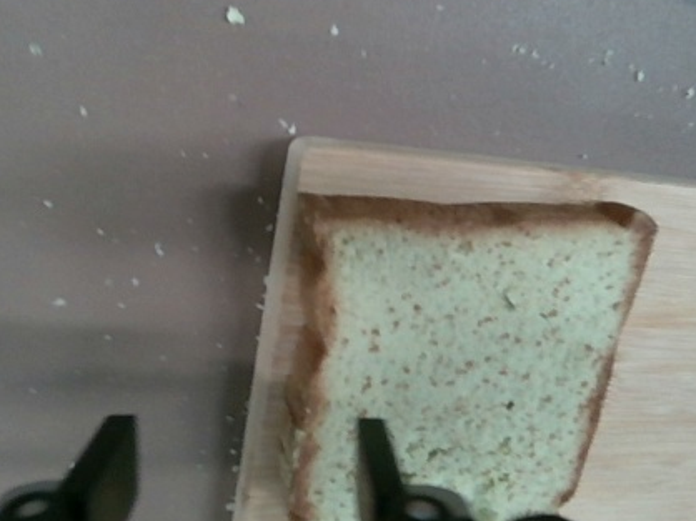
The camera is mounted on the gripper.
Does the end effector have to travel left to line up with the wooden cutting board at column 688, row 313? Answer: nope
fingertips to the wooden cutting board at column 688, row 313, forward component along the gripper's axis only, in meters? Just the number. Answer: 0.079
